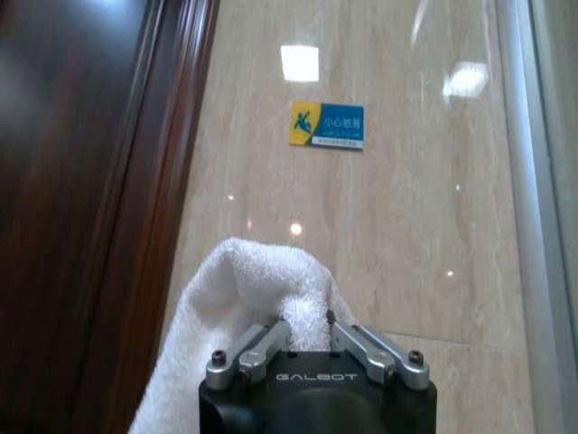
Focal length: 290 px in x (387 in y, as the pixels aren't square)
<question>Find the real distance, not the image one, between the towel at (244, 299) and point (161, 30).
a: 0.444 m
b: 0.296 m
c: 0.666 m</question>
<answer>c</answer>
<question>Which one is less deep in the scene, point (427, 63) or the towel at (244, 299)?
a: point (427, 63)
b: the towel at (244, 299)</question>
<answer>b</answer>
<question>the depth at point (209, 203)?
a: 1.230 m
b: 0.310 m
c: 0.777 m
d: 0.491 m</question>
<answer>d</answer>
<question>Could you estimate how far point (25, 117) is from the camera?
a: 0.354 m
b: 0.626 m</question>
<answer>b</answer>
<question>Does point (161, 30) sit beyond the 1.1 m mark from the camera?
a: Yes
b: No</question>
<answer>b</answer>
<question>between point (282, 382) and point (380, 207) which is further from camera
a: point (282, 382)
b: point (380, 207)</question>
<answer>b</answer>
